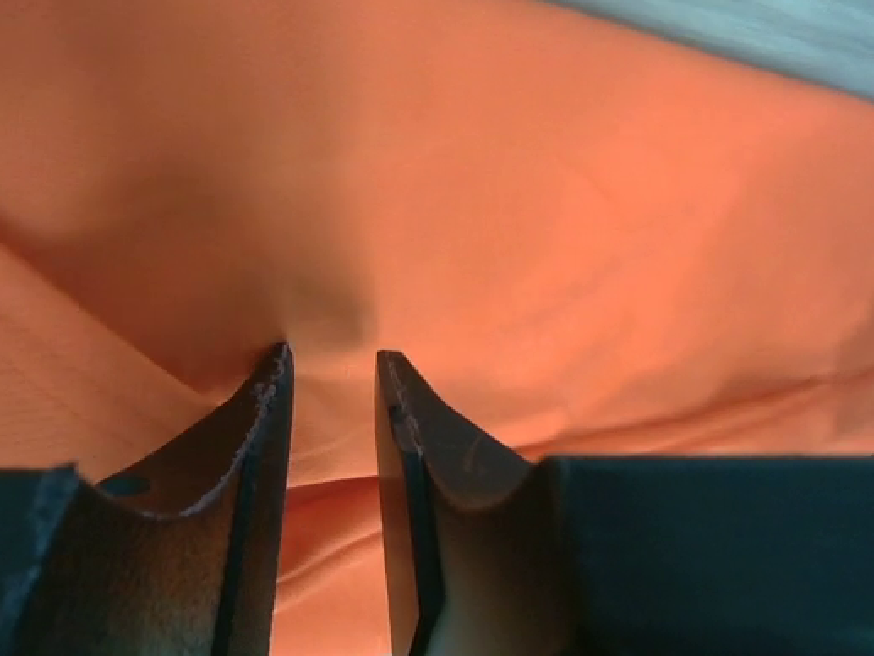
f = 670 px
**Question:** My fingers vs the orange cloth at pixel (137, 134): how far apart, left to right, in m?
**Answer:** 0.032m to the left, approximately.

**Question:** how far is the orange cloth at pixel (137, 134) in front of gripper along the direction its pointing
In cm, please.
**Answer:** The orange cloth at pixel (137, 134) is 0.7cm ahead.

